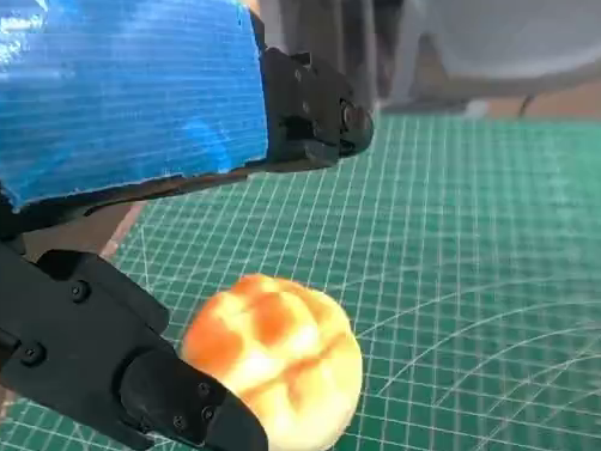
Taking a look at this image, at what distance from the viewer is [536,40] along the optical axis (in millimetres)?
770

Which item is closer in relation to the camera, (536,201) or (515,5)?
(536,201)

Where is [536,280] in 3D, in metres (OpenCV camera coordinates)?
(0.119, 0.028, 0.243)

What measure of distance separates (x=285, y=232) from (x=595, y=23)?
71.8cm

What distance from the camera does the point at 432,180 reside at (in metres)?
0.307

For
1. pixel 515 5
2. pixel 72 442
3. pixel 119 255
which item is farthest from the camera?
pixel 515 5

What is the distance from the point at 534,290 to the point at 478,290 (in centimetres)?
2.7

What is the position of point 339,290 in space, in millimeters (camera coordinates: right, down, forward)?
(20, 34, 249)

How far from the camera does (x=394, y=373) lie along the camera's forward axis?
21.2 cm

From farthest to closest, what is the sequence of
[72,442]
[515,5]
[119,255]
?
[515,5]
[119,255]
[72,442]

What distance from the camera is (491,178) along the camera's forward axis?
30.2cm

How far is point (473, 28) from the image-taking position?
757mm

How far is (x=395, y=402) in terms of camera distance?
7.97 inches

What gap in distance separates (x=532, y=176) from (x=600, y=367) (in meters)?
0.132

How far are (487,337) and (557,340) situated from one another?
30 millimetres

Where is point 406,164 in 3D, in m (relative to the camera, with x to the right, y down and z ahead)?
(0.070, -0.040, 0.321)

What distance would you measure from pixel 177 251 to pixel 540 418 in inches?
7.97

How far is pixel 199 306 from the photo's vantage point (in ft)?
0.814

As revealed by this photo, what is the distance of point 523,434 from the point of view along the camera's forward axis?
0.189 meters

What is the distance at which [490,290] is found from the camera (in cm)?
24.1

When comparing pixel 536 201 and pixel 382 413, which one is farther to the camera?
pixel 536 201

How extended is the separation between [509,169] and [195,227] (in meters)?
0.202

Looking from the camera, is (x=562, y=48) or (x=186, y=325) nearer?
(x=186, y=325)
